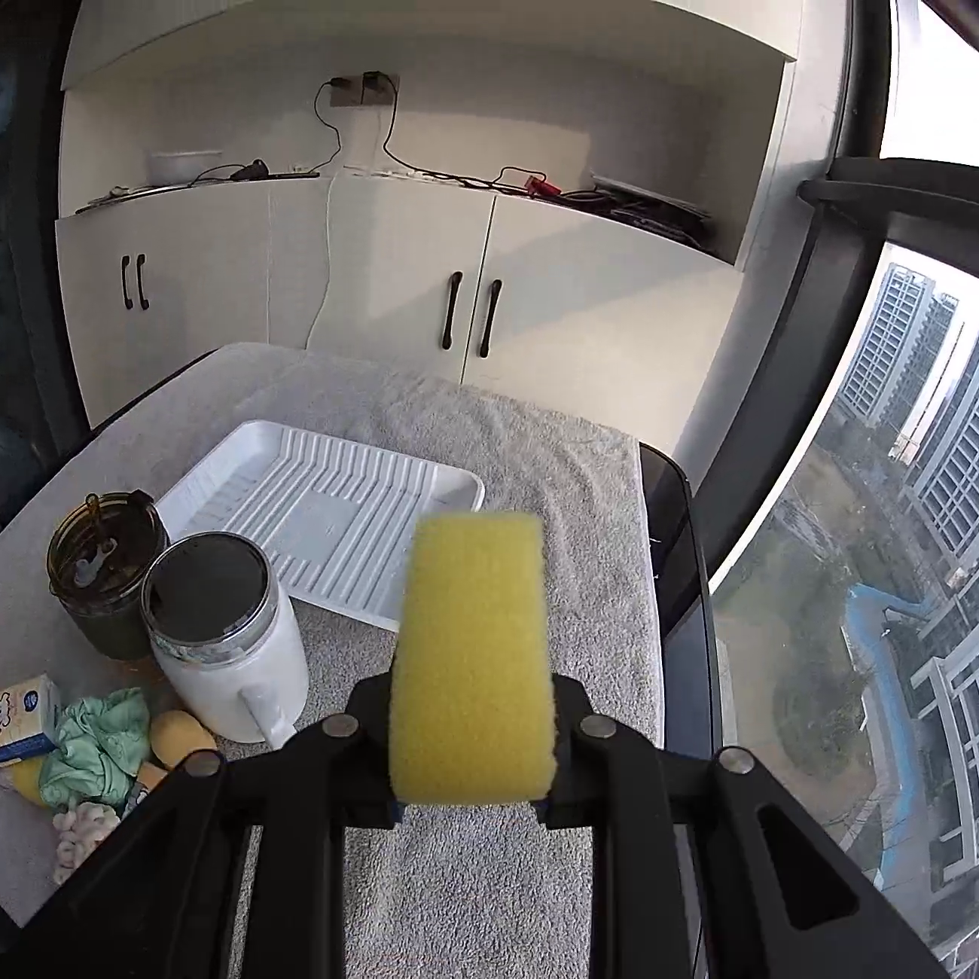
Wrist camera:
| lens-to-bright yellow rectangular foam sponge distance | 7.2 cm |
